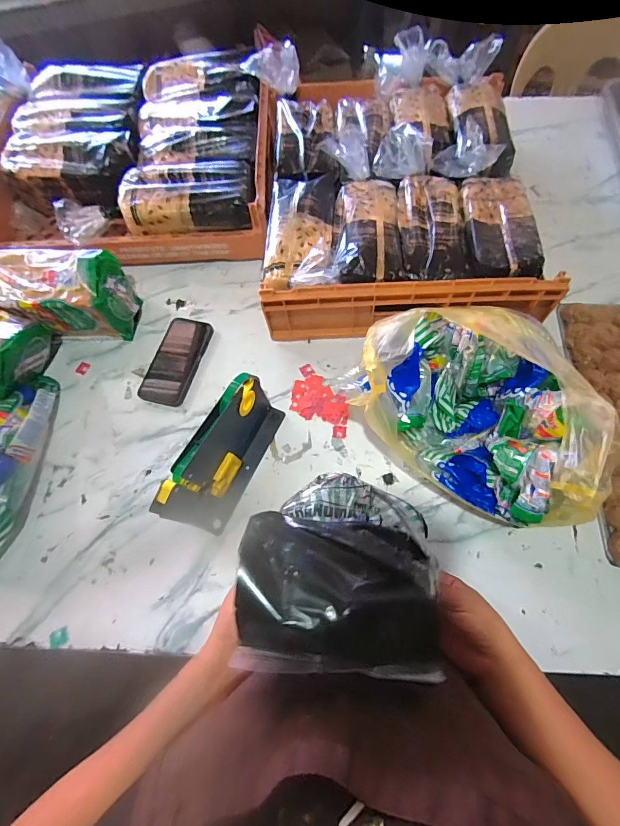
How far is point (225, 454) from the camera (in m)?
0.523
